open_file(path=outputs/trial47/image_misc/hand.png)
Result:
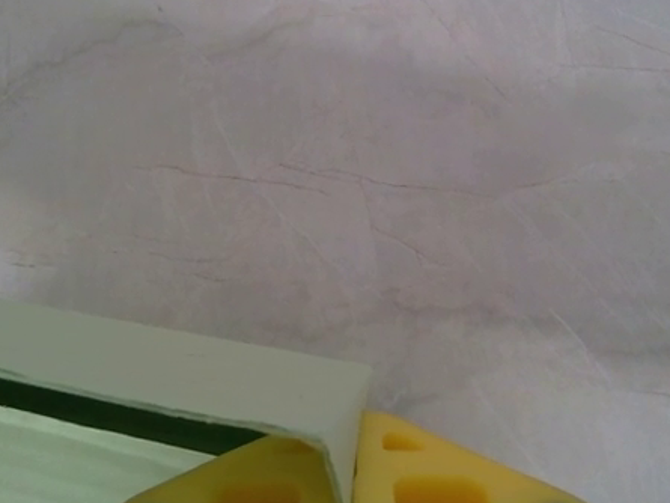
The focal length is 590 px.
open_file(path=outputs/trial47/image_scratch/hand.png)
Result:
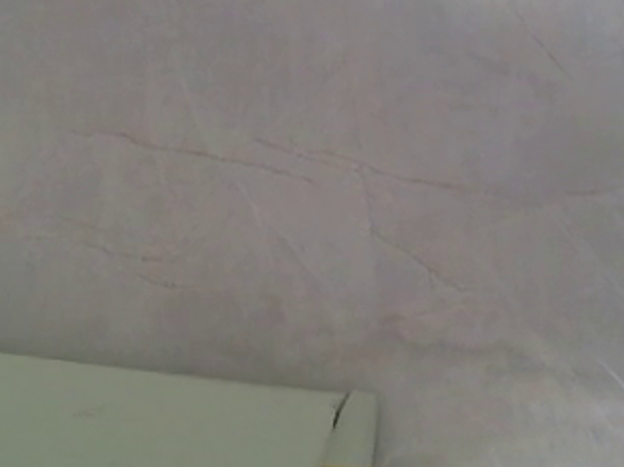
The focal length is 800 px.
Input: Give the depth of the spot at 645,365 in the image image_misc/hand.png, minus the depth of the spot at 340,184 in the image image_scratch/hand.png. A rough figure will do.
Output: -29 millimetres
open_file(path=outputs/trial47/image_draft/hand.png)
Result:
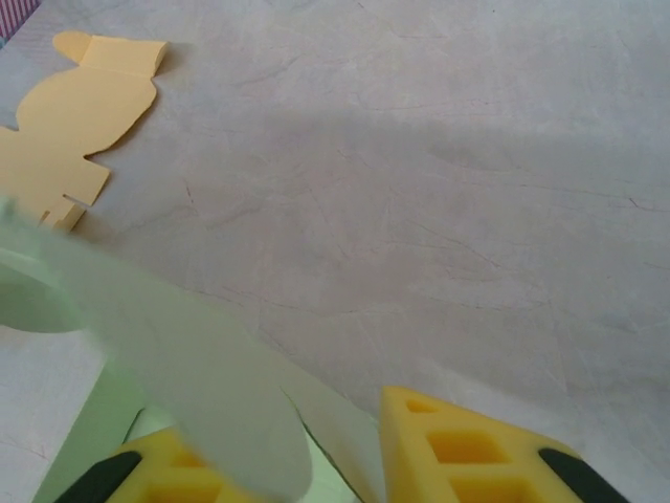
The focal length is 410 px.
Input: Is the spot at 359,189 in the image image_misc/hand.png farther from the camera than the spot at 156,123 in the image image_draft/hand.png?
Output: no
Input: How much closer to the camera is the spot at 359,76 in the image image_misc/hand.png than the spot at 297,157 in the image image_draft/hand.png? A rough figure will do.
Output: 75 millimetres
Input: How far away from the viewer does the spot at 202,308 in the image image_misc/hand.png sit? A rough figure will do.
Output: 205 millimetres
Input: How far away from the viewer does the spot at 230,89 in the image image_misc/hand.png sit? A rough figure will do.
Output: 216 millimetres
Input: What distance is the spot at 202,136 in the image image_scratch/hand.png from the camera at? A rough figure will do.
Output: 217 millimetres
